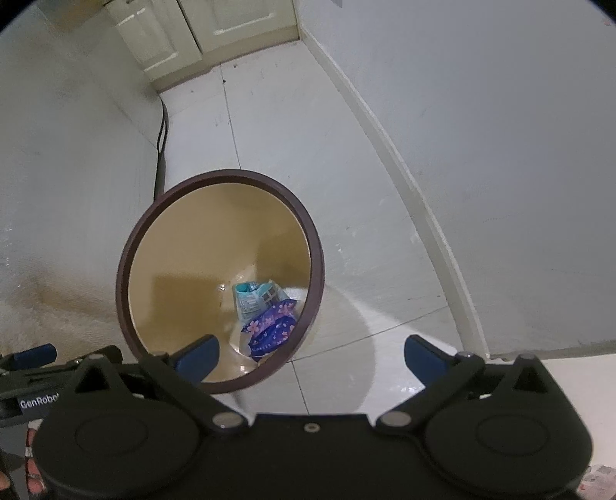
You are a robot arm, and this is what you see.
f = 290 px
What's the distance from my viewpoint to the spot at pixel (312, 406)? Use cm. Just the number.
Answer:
46.7
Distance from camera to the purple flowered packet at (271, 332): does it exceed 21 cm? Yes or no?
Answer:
yes
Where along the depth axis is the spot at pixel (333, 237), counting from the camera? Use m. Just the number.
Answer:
0.558
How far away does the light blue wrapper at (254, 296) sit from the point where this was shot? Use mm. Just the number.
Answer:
471
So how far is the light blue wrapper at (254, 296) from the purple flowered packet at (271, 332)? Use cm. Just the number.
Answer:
6.8
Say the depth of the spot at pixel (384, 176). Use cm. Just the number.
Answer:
58.7
